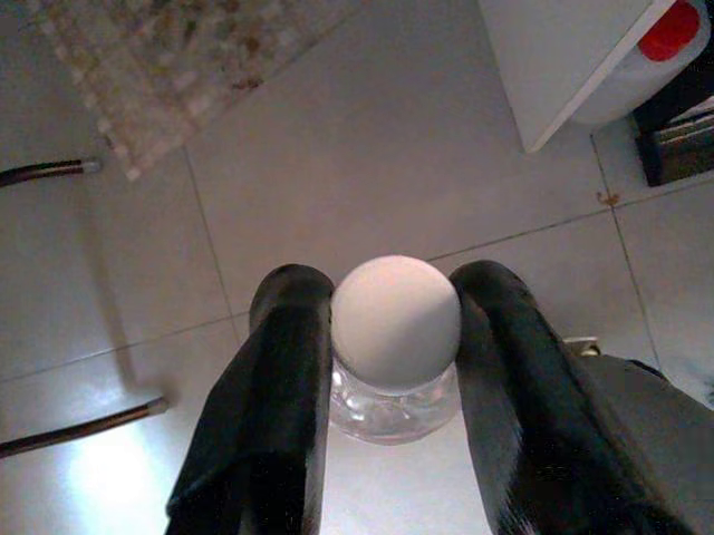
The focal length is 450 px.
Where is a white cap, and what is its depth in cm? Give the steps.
Pixel: (395, 307)
Edges: (396, 255), (396, 392)
Size in the image = 392 − 255 = 137 px
Actual size ≈ 2.7 cm
Distance from the camera = focal length × actual size / size in the image = 450 × 2.7 / 137 = 8.9 cm
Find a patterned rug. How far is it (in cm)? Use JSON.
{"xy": [160, 66], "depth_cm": 72.7}
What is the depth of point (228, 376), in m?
0.065
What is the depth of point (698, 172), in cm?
55.7
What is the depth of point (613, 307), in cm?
61.0
